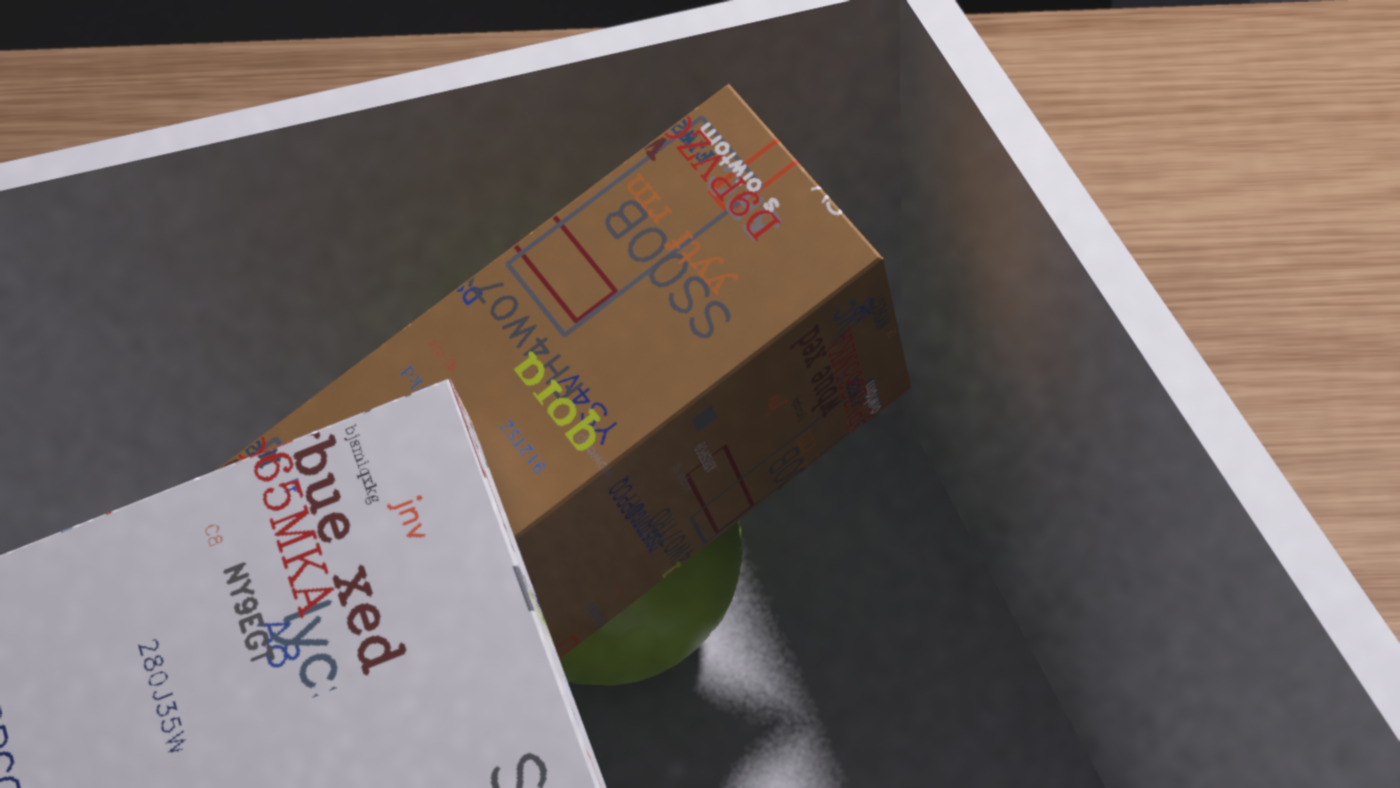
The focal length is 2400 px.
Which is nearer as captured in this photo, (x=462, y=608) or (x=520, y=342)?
(x=462, y=608)

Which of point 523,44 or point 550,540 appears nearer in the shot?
point 550,540

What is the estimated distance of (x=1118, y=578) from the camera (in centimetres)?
62.9

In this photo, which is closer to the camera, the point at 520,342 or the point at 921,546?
the point at 520,342

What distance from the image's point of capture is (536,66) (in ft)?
2.212

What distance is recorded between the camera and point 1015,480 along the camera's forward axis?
69.8 cm

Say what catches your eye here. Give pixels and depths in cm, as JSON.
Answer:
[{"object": "box", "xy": [650, 360], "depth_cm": 58.1}]

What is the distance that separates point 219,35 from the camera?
7.196 feet

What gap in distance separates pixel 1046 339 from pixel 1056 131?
29.3 cm

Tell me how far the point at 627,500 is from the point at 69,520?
0.219 metres

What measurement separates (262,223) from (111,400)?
7.5 cm

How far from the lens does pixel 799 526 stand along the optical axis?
768 millimetres

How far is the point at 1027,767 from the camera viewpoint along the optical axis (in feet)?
2.272

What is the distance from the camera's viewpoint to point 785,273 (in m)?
0.583

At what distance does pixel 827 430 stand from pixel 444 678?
0.162 m

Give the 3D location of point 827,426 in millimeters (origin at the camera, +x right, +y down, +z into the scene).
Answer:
(34, 9, 649)

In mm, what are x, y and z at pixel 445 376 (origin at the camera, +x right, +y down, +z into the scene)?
(-62, -4, 588)

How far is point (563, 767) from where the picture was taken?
51.6cm
